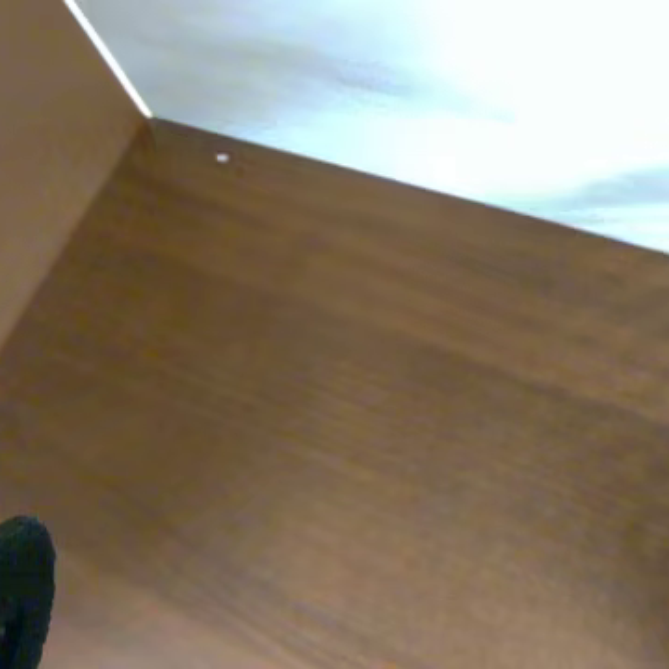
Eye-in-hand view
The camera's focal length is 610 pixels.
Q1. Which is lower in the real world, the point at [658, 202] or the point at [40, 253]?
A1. The point at [40, 253].

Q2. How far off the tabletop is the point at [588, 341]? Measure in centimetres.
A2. Roughly 0.0 centimetres.

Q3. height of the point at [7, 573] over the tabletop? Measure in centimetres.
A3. Roughly 41.5 centimetres.

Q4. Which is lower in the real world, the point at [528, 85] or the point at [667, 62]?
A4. The point at [528, 85].

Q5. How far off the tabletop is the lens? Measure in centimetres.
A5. Roughly 49.8 centimetres.

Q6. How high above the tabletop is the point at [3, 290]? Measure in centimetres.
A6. Roughly 3.5 centimetres.

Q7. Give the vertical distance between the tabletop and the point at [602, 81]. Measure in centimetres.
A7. Roughly 17.8 centimetres.

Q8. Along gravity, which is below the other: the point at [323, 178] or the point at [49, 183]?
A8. The point at [323, 178].

